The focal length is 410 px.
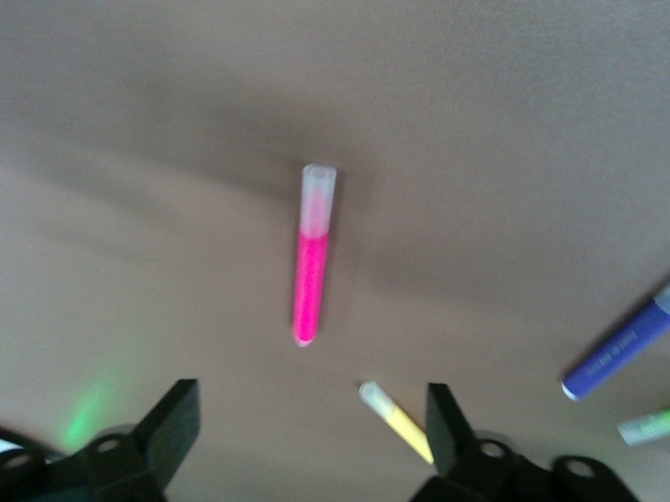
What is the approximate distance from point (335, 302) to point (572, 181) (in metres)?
0.148

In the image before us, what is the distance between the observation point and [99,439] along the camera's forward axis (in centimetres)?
11.1

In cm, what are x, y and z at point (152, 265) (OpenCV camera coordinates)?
(-11.7, 0.6, 25.6)

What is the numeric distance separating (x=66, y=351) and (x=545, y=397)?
1.282 ft

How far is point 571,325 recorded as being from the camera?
9.96 inches

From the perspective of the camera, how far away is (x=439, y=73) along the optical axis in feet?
0.533

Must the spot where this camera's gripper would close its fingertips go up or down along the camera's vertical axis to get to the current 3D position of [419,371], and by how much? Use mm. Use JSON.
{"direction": "down", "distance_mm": 25}

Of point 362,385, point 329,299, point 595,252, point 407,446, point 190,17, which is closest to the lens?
point 190,17

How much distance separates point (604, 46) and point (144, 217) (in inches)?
9.10

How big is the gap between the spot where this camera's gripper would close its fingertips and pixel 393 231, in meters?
0.101

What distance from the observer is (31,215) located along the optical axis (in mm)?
239

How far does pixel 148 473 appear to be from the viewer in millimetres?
90

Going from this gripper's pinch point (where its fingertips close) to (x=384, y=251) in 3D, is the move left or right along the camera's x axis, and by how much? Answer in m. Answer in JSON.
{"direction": "right", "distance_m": 0.037}

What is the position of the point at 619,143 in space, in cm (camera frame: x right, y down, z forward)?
(12.1, -4.8, 17.4)

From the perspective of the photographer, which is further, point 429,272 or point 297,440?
point 297,440

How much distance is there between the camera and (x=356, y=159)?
0.192 meters

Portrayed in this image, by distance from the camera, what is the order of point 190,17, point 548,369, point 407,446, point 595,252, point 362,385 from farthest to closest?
point 407,446 > point 362,385 > point 548,369 > point 595,252 > point 190,17

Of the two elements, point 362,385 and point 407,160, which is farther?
point 362,385

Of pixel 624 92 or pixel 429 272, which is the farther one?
pixel 429 272

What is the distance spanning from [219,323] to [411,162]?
181mm

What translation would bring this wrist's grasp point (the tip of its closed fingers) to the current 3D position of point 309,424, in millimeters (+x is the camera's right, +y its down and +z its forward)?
(-16, 96, 215)

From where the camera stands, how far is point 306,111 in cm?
17.9

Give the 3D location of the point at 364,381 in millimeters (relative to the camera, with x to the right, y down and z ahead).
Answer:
(21, 99, 320)

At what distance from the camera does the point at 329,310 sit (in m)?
0.267

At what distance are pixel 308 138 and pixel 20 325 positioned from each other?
11.55 inches

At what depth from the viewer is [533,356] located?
277 millimetres

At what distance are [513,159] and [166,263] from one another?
0.674 ft
